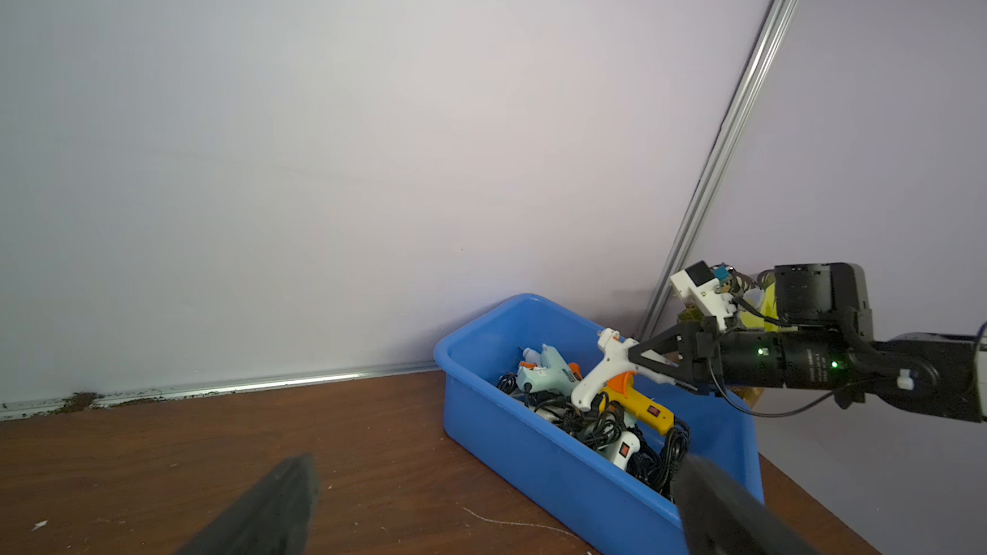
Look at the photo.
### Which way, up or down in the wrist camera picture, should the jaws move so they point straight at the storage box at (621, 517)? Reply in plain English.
The gripper, to aim squarely at the storage box, must move in the image down.

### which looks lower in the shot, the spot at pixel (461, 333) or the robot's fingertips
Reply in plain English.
The robot's fingertips are lower in the shot.

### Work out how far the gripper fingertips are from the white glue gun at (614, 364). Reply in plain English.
From the fingertips, the distance to the white glue gun at (614, 364) comes to 17.6 inches.

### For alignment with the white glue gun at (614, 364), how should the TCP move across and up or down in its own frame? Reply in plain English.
The alignment correction needed for the white glue gun at (614, 364) in gripper coordinates is 6.5 inches to the right and 10.5 inches down.

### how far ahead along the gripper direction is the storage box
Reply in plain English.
In the gripper's forward direction, the gap from the tips to the storage box measures 6.8 inches.

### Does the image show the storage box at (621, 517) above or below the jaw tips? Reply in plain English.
In the image, the storage box at (621, 517) is below the jaw tips.

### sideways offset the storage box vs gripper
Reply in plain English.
For the fingers to line up with the storage box, the hand should shift 5.5 inches to the right.

